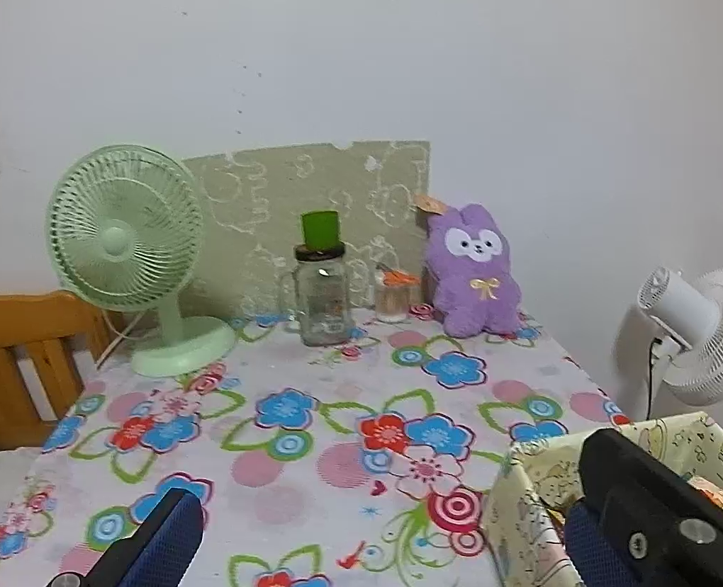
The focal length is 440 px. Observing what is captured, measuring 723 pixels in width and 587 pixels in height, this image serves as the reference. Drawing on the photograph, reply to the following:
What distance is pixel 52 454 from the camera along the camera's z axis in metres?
0.403

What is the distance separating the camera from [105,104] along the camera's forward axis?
593mm

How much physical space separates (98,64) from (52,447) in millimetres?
598

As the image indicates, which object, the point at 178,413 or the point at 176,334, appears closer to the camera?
the point at 178,413

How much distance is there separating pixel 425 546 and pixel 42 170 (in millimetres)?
819

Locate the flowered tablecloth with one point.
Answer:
(306,440)

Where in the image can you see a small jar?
(395,299)

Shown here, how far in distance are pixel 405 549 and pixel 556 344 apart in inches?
16.52

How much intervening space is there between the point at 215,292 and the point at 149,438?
338 millimetres

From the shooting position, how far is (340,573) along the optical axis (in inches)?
10.78

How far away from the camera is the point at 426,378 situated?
0.529 metres

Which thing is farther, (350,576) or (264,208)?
(264,208)

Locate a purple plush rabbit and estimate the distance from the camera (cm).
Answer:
(472, 270), 63.2 cm

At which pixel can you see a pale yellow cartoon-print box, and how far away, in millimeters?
(539, 580), 185 millimeters

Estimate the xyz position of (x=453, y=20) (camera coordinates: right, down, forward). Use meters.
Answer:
(0.141, -0.460, 0.609)

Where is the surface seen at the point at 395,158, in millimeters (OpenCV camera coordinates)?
(53, -222, 687)

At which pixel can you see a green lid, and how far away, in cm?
[321, 230], 58.5 cm

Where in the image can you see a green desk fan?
(125, 234)

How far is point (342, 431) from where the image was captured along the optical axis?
43.7 cm

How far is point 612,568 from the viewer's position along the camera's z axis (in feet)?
0.214

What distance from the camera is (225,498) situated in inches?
13.80

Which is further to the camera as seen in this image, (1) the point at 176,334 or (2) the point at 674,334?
(2) the point at 674,334

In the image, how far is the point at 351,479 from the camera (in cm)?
37.2
